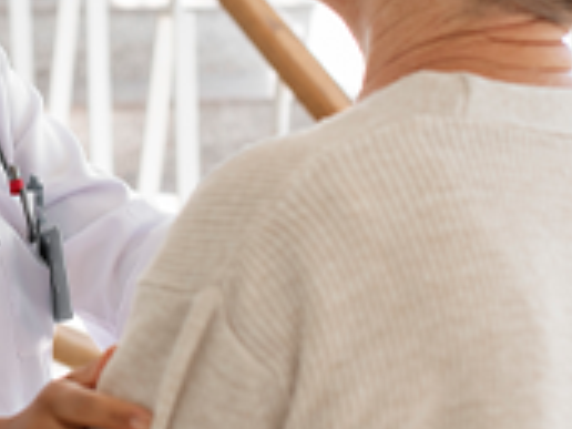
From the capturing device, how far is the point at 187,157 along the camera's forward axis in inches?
93.4

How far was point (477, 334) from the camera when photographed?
761 mm

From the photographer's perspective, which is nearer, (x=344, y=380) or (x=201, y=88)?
(x=344, y=380)

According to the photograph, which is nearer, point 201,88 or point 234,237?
point 234,237

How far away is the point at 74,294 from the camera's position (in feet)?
4.81

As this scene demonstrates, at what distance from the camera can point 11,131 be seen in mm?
1447

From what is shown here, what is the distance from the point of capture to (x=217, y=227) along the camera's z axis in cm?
79

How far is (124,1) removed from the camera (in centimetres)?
323

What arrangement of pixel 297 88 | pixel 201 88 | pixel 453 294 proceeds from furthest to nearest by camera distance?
pixel 201 88 → pixel 297 88 → pixel 453 294

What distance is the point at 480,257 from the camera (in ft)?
2.51

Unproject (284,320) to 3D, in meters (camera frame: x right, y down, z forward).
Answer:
(0.00, 0.06, 0.77)

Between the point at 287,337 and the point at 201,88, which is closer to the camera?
the point at 287,337

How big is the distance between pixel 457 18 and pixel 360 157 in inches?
5.4

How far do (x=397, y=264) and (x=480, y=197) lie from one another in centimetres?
6

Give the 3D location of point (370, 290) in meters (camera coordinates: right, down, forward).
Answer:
(0.04, 0.04, 0.76)

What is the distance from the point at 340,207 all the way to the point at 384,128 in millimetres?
59

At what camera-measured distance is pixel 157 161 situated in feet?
8.00

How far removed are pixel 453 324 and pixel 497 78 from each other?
0.17m

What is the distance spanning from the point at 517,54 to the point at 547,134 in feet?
0.21

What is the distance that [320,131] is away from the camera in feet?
2.63

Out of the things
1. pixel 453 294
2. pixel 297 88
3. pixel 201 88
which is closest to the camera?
pixel 453 294

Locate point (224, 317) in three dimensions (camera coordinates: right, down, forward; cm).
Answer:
(-3, 6, 78)

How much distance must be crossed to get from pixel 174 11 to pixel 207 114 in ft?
2.25
